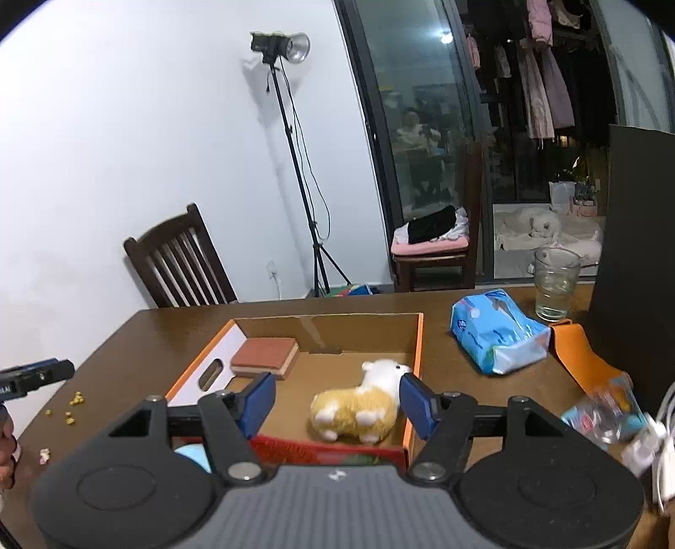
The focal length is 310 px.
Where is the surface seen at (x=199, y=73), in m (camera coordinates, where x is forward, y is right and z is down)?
(1.089, -0.666, -1.112)

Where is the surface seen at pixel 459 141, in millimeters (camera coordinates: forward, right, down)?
(1612, 733, -991)

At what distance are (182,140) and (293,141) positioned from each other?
2.307ft

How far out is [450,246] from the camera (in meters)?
1.457

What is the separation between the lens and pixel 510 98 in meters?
2.161

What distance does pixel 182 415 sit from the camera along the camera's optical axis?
84mm

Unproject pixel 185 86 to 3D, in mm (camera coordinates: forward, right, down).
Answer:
(1024, -682, -976)

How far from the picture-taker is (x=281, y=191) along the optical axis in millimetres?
1866

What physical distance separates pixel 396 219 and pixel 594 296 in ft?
5.201

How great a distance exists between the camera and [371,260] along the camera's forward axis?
1.995m

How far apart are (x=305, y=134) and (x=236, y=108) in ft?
1.399

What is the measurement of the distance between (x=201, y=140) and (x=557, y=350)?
1.476 metres

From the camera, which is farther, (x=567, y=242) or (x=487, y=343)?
(x=567, y=242)

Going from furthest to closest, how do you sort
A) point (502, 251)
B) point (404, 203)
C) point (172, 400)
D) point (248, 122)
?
point (502, 251) → point (404, 203) → point (248, 122) → point (172, 400)

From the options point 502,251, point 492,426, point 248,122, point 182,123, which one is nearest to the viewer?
point 492,426

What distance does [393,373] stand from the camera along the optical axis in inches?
14.82

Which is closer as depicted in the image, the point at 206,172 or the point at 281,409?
the point at 281,409

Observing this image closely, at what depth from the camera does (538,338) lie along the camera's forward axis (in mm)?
362

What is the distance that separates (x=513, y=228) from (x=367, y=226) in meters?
1.617

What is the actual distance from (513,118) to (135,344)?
131.35 inches

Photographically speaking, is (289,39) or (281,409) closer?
(281,409)

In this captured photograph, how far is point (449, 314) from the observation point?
53.4 centimetres

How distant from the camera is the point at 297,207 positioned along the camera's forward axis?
192.1 centimetres
